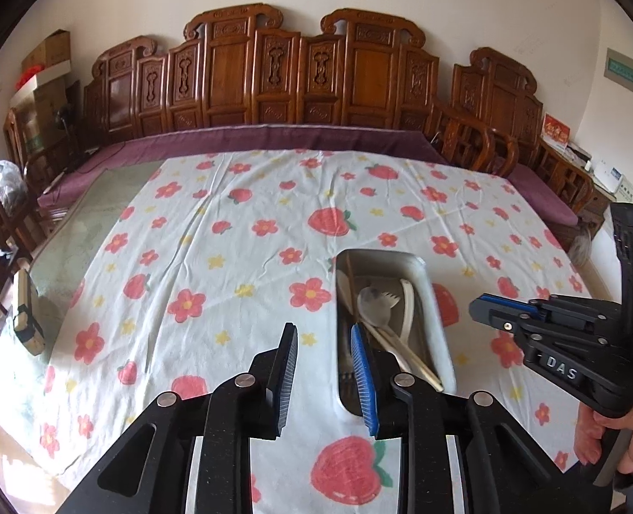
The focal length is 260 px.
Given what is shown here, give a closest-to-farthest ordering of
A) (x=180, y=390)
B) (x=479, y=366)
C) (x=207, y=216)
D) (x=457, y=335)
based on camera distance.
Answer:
(x=180, y=390)
(x=479, y=366)
(x=457, y=335)
(x=207, y=216)

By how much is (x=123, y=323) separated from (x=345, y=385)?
1.028 feet

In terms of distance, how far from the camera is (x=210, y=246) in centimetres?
40.4

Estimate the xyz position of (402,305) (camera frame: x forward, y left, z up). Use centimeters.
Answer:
(33.6, -11.6, -6.5)

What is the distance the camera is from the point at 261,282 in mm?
360

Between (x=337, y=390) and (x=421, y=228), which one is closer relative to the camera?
(x=337, y=390)

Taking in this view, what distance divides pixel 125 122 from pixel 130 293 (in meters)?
1.403

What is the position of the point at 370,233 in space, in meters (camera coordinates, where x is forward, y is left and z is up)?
(0.443, -0.093, 0.041)

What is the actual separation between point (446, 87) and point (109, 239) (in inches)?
61.49

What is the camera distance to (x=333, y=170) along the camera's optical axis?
0.593m

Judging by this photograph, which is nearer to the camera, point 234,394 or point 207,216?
point 234,394

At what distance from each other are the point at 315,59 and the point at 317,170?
853 millimetres

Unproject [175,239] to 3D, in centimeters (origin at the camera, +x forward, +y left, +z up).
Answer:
(41.1, 24.6, 3.2)

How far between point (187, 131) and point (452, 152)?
1258 mm

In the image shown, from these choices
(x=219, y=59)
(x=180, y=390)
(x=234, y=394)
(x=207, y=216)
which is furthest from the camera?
(x=219, y=59)

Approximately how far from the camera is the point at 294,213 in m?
0.470

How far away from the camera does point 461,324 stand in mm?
322

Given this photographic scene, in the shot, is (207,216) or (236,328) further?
(207,216)

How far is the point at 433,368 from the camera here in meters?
0.265

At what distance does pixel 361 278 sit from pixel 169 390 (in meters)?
0.295

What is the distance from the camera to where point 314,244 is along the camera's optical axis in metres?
0.416

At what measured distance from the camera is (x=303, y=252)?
1.322 feet

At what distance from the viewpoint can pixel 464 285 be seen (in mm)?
371
